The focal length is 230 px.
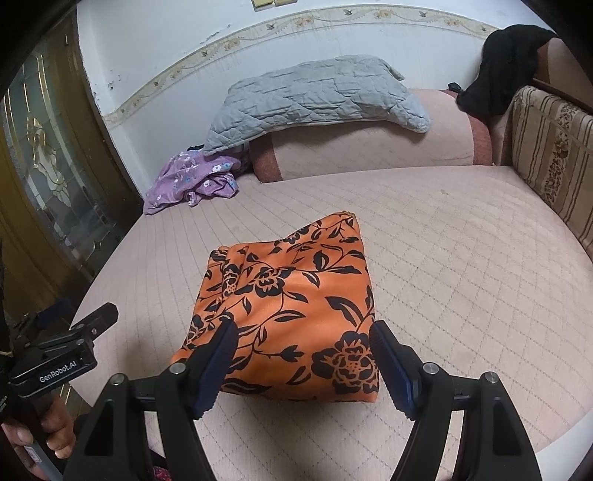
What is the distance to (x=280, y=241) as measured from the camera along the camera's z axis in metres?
0.369

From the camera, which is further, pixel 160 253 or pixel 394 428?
pixel 160 253

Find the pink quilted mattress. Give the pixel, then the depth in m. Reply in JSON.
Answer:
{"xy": [463, 266], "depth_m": 0.292}

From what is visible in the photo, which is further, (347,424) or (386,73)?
(386,73)

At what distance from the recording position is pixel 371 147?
1.867ft

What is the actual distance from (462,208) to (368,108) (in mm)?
339

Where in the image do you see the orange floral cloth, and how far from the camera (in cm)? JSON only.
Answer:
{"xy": [293, 318], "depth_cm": 23.9}

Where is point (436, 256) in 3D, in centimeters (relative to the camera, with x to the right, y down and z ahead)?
(21.9, -0.4, 32.2)

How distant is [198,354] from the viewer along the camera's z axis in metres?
0.082

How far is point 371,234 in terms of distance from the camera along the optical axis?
1.294ft

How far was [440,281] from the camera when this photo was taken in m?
0.290

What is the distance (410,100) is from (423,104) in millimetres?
77

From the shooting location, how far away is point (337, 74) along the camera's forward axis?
48.5cm

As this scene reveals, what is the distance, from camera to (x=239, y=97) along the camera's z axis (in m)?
0.574

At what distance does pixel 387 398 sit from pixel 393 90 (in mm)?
656

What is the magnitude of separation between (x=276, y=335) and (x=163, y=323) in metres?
0.249

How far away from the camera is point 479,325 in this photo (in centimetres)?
22.1

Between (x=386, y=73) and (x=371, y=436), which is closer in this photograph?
(x=371, y=436)

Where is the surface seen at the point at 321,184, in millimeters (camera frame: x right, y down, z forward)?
(54, -198, 575)
